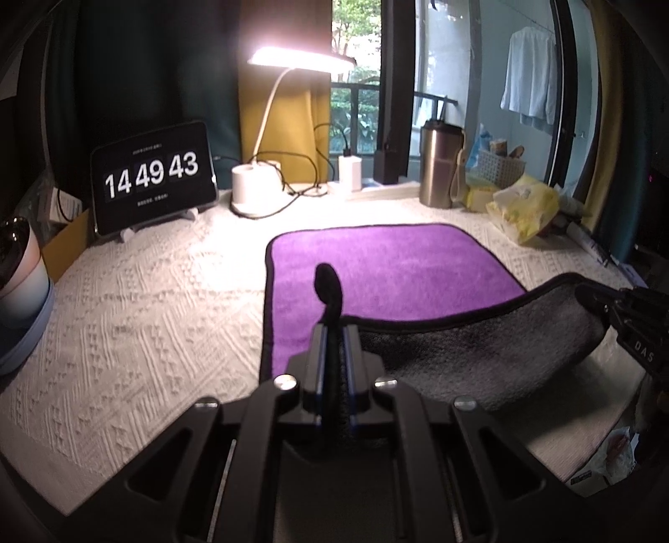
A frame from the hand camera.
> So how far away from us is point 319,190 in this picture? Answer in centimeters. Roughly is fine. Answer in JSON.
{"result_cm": 49}
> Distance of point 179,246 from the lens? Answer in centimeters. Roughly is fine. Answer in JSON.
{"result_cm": 32}
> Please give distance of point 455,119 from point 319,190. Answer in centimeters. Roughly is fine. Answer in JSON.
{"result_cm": 218}
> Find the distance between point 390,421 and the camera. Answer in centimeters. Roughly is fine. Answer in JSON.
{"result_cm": 6}
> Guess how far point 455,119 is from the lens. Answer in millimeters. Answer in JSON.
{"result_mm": 1866}
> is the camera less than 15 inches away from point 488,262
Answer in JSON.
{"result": true}
